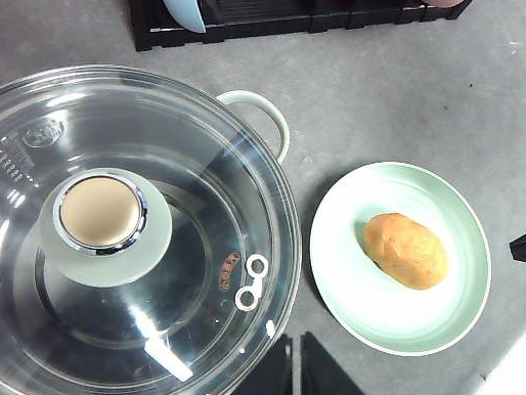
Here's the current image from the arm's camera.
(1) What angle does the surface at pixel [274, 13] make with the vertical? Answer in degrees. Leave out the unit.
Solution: 76
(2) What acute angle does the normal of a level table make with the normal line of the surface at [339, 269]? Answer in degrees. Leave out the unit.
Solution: 3
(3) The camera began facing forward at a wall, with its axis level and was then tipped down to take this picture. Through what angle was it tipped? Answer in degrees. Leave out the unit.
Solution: 68
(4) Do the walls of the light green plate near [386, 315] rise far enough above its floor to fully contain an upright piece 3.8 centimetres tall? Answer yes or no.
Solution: no
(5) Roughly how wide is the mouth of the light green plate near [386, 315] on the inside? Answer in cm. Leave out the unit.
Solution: 19.6
